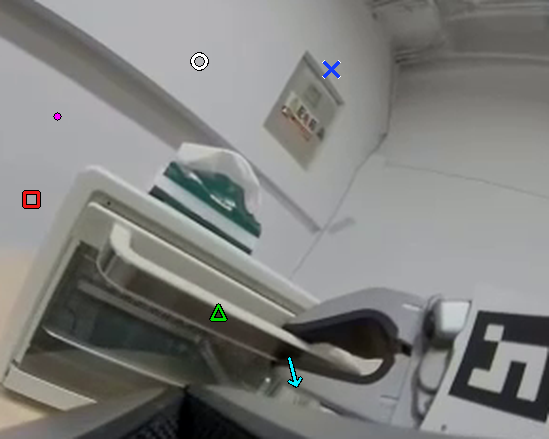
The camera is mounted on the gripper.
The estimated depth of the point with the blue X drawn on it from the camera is 178.3 cm.
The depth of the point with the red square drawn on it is 90.2 cm.
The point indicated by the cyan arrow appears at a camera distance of 19.5 cm.
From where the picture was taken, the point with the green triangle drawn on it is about 18.2 cm away.
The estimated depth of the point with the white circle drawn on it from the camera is 118.3 cm.
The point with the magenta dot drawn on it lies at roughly 92.0 cm from the camera.
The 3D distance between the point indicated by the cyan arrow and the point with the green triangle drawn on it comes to 8.1 cm.
